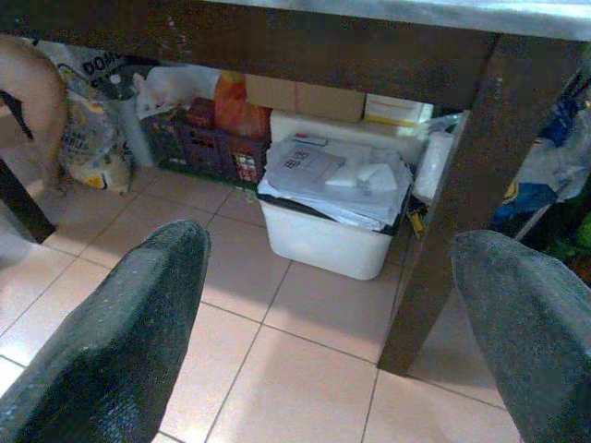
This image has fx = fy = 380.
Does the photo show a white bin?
yes
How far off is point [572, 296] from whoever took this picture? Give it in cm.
6.6 cm
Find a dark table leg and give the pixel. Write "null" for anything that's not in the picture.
[444, 203]
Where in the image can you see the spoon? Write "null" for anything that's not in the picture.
null
